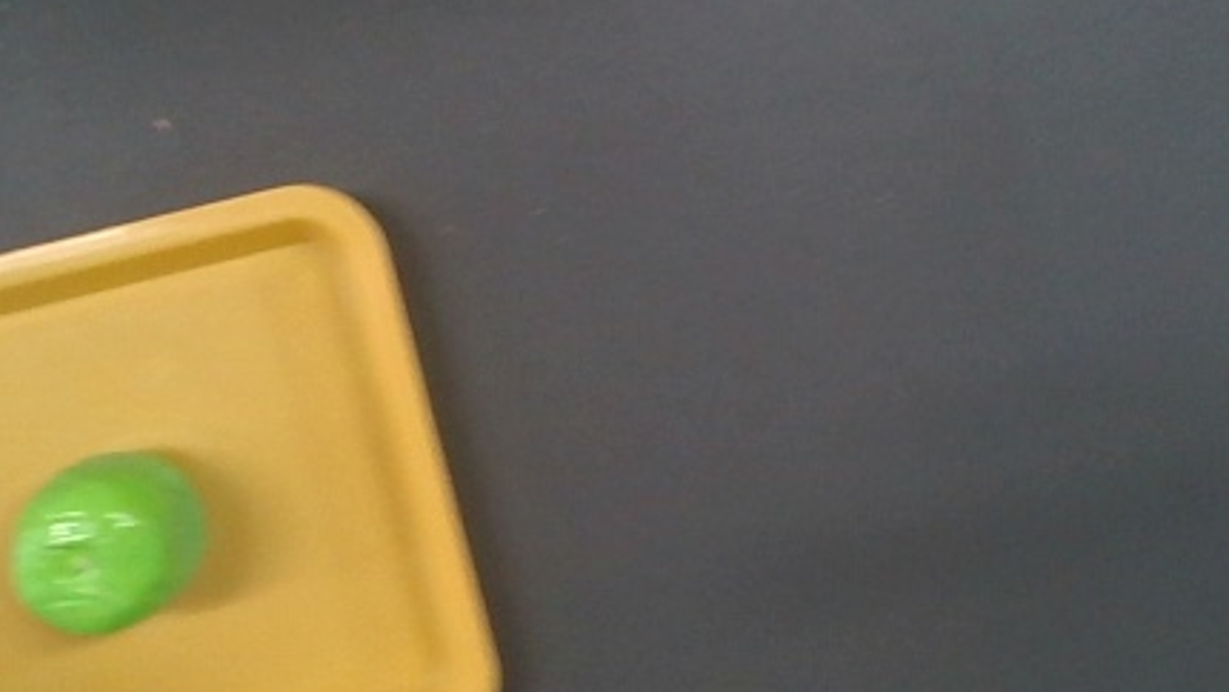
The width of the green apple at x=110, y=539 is 8 cm.
